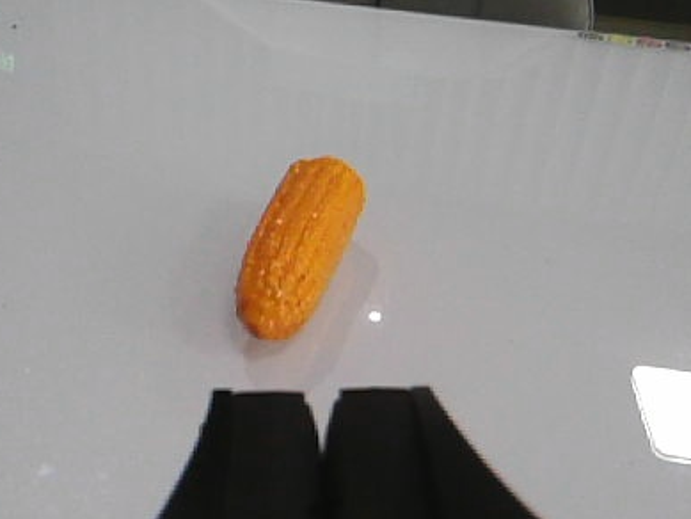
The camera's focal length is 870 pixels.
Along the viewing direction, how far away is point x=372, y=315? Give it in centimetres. ~42.9cm.
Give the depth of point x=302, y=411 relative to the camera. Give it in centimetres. ~11.0cm.
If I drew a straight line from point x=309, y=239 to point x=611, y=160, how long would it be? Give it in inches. ~11.7in.
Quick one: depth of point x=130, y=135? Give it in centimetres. ~56.7cm.
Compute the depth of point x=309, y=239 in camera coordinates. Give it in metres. ~0.414m.
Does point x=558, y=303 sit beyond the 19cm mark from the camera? Yes.
